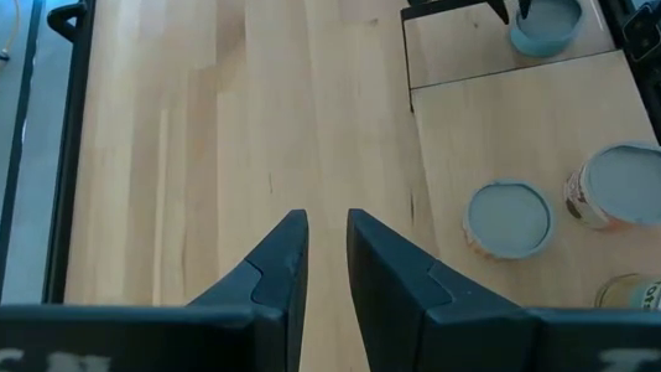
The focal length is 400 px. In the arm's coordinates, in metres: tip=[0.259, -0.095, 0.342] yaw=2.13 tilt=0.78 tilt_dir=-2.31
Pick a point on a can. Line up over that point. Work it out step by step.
Can: pixel (623, 186)
Where the gripper would land: (386, 300)
Offset right in the image ~ 0.191 m
Offset up in the image ~ 0.072 m
Image right, in the arm's axes = (cos(yaw), sin(yaw)) = (cos(2.13), sin(2.13)) = (-0.531, 0.848)
Image up, in the arm's axes = (-sin(yaw), cos(yaw)) = (-0.848, -0.531)
Move = offset right * image right + offset up * image up = 0.191 * (-0.531, 0.848) + 0.072 * (-0.848, -0.531) = (-0.162, 0.124) m
Target = tip + move = (0.259, -0.095) + (-0.162, 0.124) = (0.097, 0.029) m
Distance to move = sqrt((-0.162)**2 + 0.124**2) = 0.204 m
Lined up already (within 0.02 m)? 0.204 >= 0.02, so no
